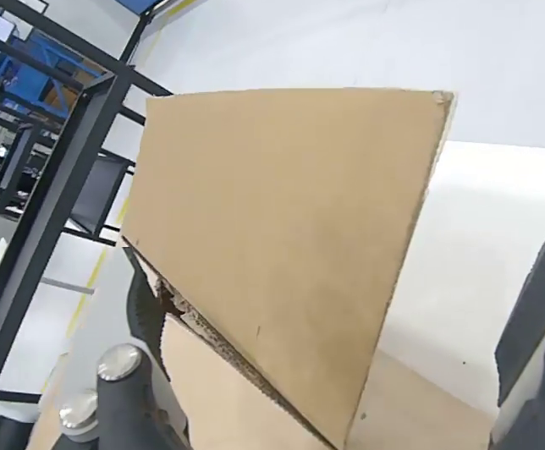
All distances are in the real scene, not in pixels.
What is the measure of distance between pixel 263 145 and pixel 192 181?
0.250ft

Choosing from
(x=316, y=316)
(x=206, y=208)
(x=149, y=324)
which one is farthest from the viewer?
(x=206, y=208)

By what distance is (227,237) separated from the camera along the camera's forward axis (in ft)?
0.653

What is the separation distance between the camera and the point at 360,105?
13.8 centimetres

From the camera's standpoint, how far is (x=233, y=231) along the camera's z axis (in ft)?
0.642

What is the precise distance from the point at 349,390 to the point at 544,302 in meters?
0.067

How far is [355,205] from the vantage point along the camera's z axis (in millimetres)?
133

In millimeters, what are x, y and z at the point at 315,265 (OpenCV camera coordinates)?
(15, 15, 145)

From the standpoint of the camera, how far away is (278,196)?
0.171 m

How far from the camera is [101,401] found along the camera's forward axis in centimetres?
8.0

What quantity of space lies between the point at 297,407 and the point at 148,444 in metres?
0.081

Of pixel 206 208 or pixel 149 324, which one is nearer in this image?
pixel 149 324

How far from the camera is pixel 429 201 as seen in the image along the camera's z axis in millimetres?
313

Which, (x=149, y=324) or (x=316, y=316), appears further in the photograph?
(x=316, y=316)

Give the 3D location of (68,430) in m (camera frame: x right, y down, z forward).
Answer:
(-0.035, 0.036, 0.081)

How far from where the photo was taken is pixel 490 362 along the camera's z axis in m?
0.241

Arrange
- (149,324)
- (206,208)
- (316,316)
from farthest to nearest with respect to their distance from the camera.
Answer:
(206,208)
(316,316)
(149,324)

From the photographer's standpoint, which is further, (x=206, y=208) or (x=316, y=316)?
(x=206, y=208)

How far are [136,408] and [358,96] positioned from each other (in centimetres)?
11.0

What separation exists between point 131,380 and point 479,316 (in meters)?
0.239

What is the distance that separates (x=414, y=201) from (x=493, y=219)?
18.8cm

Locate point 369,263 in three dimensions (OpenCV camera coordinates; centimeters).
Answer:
(2.9, 1.3, 12.5)

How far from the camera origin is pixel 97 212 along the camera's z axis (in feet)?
4.835
